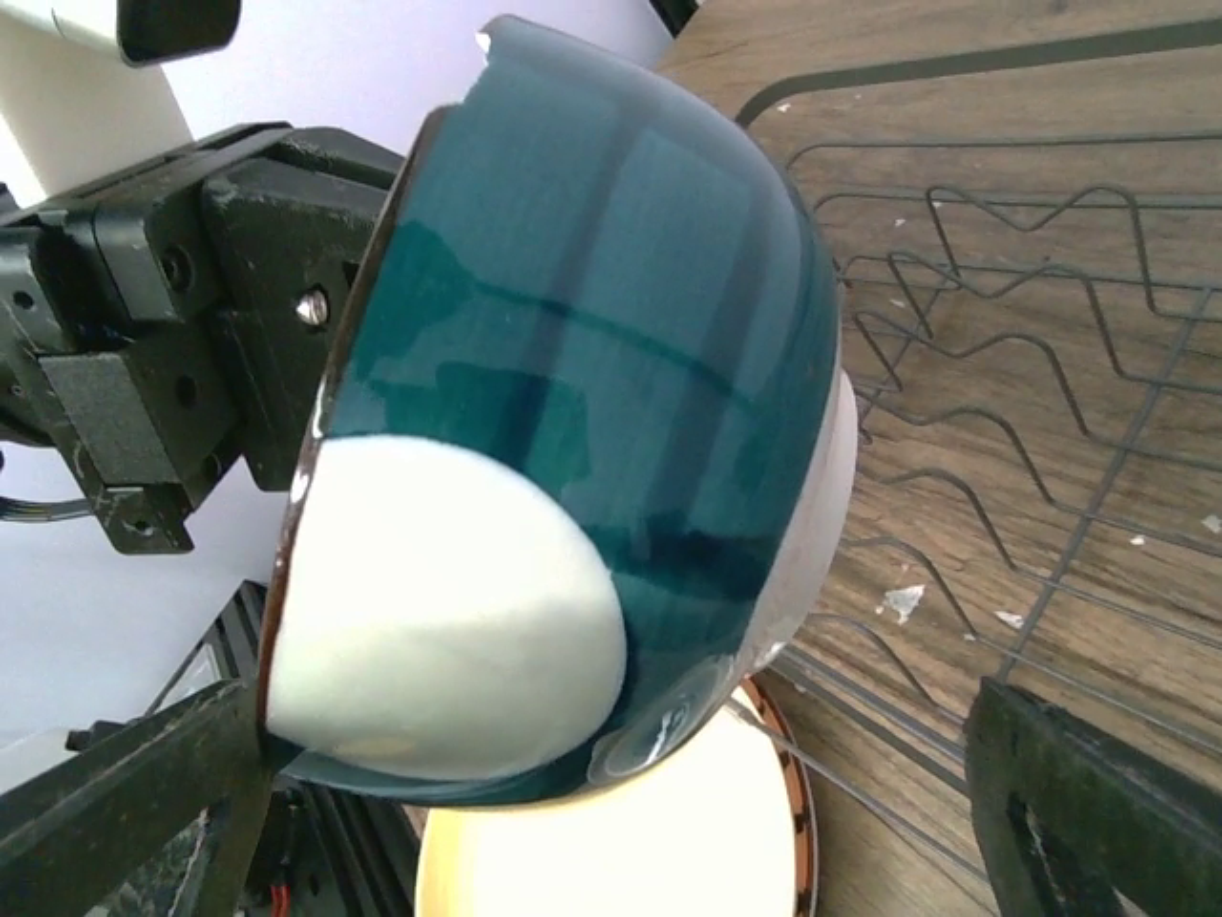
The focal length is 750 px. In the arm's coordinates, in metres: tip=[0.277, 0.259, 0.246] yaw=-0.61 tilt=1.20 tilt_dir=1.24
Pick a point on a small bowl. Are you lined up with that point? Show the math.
Small bowl: at (583, 405)
Spot straight below the gripper: (619, 727)
Error right in the picture: about 0.024 m, ignoring height (the point only appears left of the landing spot because of the viewpoint)
Error up in the picture: about 0.015 m
Picture right, in the arm's axes = (cos(yaw), sin(yaw)) = (cos(-0.61), sin(-0.61)) = (0.820, -0.573)
Picture up, in the arm's axes = (-sin(yaw), cos(yaw)) = (0.573, 0.820)
Move = error right * picture right + error up * picture up = 0.024 * (0.820, -0.573) + 0.015 * (0.573, 0.820) = (0.028, -0.001) m
Goal = tip + move = (0.277, 0.259) + (0.028, -0.001) = (0.305, 0.258) m
Distance to move = sqrt(0.028^2 + (-0.001)^2) = 0.028 m
Lined up (within 0.02 m)? 0.028 >= 0.02, so no
